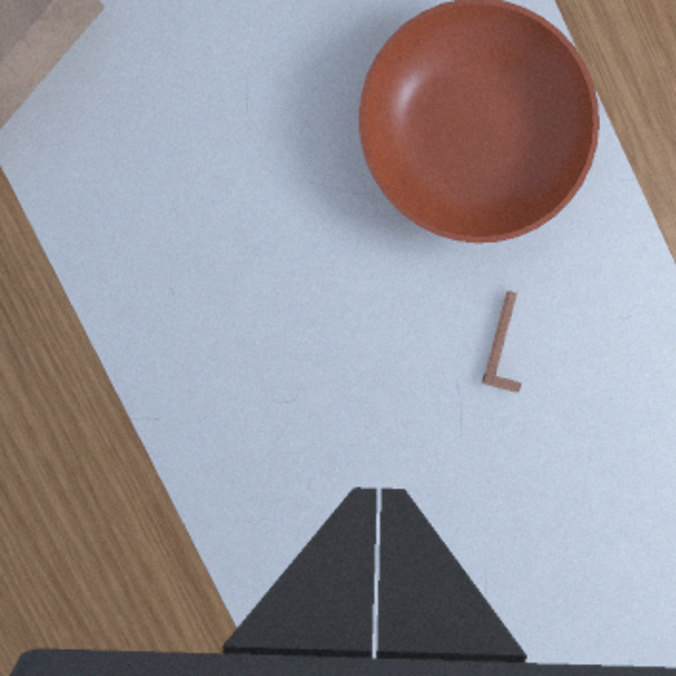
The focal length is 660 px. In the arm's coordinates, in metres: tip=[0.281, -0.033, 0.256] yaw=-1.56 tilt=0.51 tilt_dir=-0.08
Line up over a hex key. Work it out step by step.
Hex key: pixel (499, 346)
Where the gripper would land: (361, 385)
Offset right in the image ≈ 0.069 m
Offset up in the image ≈ 0.022 m
Image right, in the arm's axes = (cos(yaw), sin(yaw)) = (cos(-1.56), sin(-1.56)) = (0.011, -1.000)
Image up, in the arm's axes = (-sin(yaw), cos(yaw)) = (1.000, 0.011)
Move = offset right × image right + offset up × image up = 0.069 × (0.011, -1.000) + 0.022 × (1.000, 0.011) = (0.023, -0.069) m
Goal = tip + move = (0.281, -0.033) + (0.023, -0.069) = (0.304, -0.102) m
Distance to move = √(0.023² + (-0.069)²) = 0.073 m
Already lined up (within 0.02 m)? 0.073 ≥ 0.02, so no
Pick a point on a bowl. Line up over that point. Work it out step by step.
Bowl: pixel (478, 121)
Where the gripper would land: (361, 385)
Offset right in the image ≈ 0.054 m
Offset up in the image ≈ 0.136 m
Image right, in the arm's axes = (cos(yaw), sin(yaw)) = (cos(-1.56), sin(-1.56)) = (0.011, -1.000)
Image up, in the arm's axes = (-sin(yaw), cos(yaw)) = (1.000, 0.011)
Move = offset right × image right + offset up × image up = 0.054 × (0.011, -1.000) + 0.136 × (1.000, 0.011) = (0.137, -0.053) m
Goal = tip + move = (0.281, -0.033) + (0.137, -0.053) = (0.418, -0.086) m
Distance to move = √(0.137² + (-0.053)²) = 0.147 m
Already lined up (within 0.02 m)? 0.147 ≥ 0.02, so no
